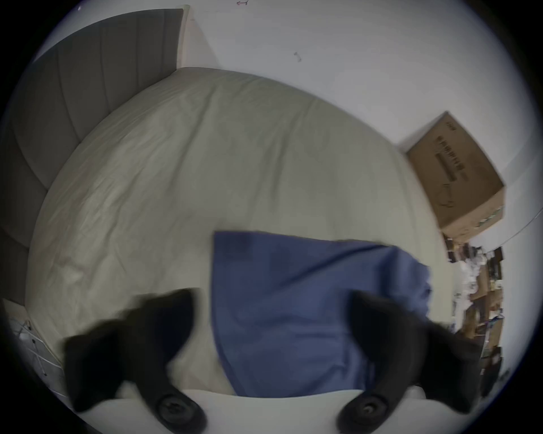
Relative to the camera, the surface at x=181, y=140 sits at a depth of 26.7 cm.
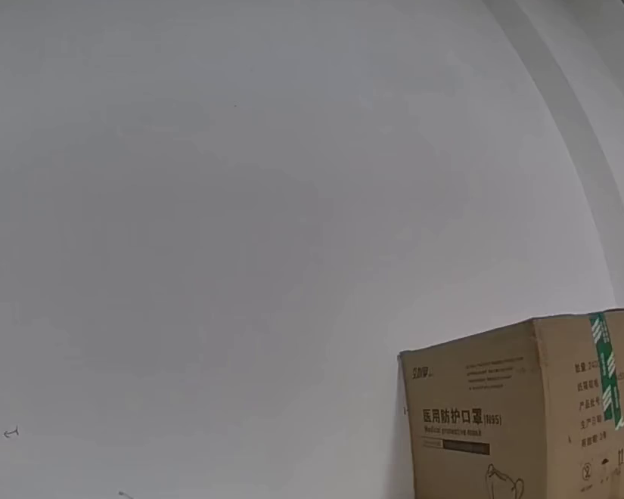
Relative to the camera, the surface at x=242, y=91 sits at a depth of 161.2 cm.
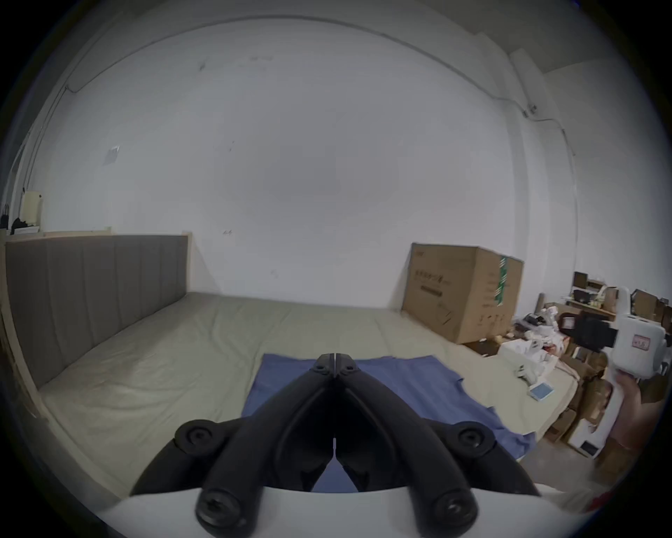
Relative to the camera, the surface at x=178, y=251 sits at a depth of 90.0 cm.
